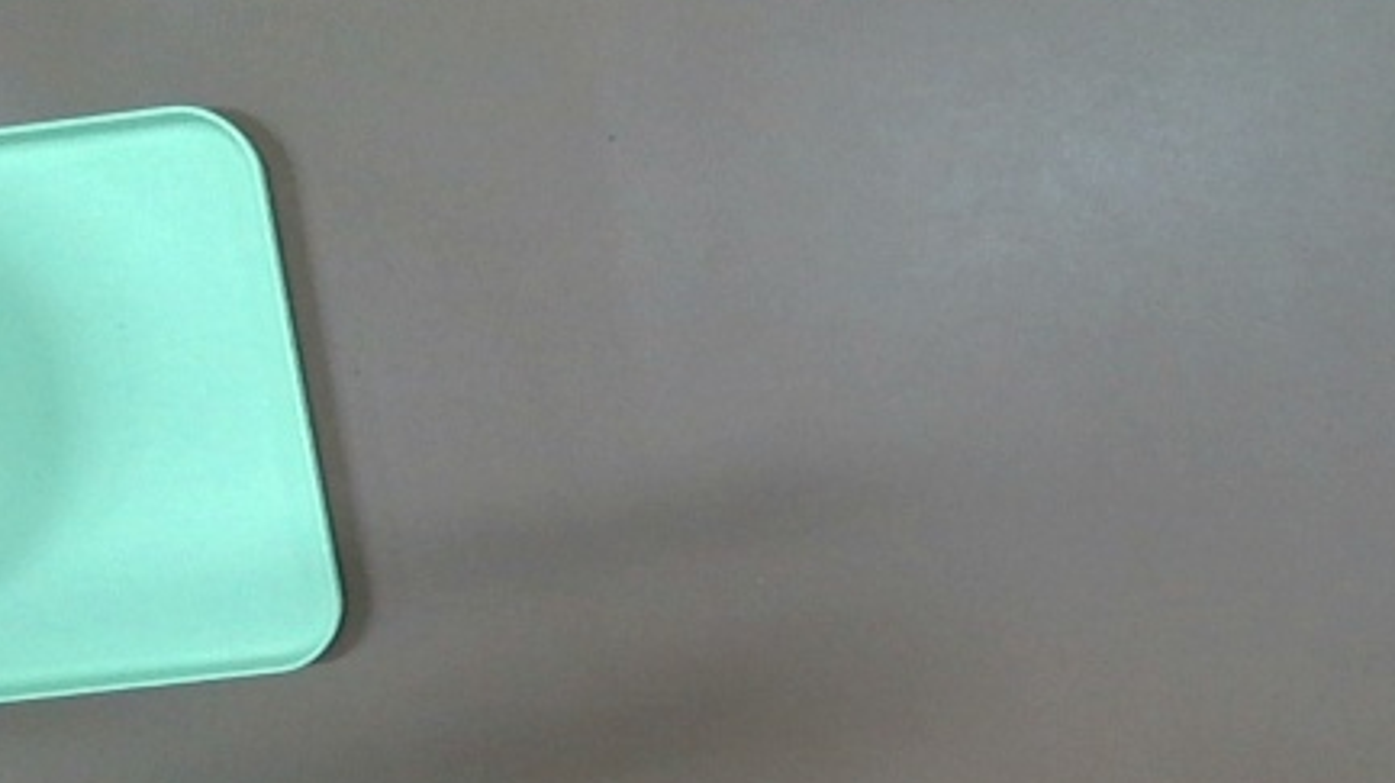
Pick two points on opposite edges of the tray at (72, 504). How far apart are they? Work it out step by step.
Actual span ≈ 26.7 cm
Opposite edges: (22, 130), (84, 691)
Span in pixels = √((84 − 22)² + (691 − 130)²) = 564 px
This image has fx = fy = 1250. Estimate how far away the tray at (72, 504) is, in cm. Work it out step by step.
Distance from the camera = focal length × actual span / span in pixels = 1250 × 26.7 / 564 = 59.2 cm
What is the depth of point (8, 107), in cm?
56.8
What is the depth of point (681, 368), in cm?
58.1
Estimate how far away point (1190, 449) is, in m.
0.581
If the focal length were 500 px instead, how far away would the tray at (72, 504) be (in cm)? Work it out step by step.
Distance from the camera = focal length × actual span / span in pixels = 500 × 26.7 / 564 = 23.7 cm
